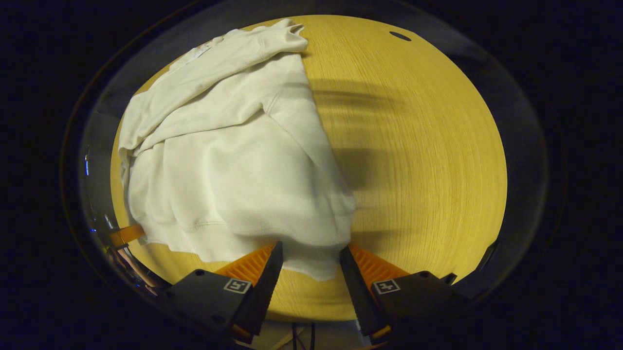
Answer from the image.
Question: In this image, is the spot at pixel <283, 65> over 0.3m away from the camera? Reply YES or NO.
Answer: NO

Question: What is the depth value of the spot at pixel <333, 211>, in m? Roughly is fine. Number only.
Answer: 0.13

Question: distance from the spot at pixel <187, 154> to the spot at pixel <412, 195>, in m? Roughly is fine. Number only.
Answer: 0.24

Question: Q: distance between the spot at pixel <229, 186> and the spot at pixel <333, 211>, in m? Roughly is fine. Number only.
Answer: 0.10

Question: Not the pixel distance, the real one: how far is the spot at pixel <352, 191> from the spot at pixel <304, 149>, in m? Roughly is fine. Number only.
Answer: 0.06

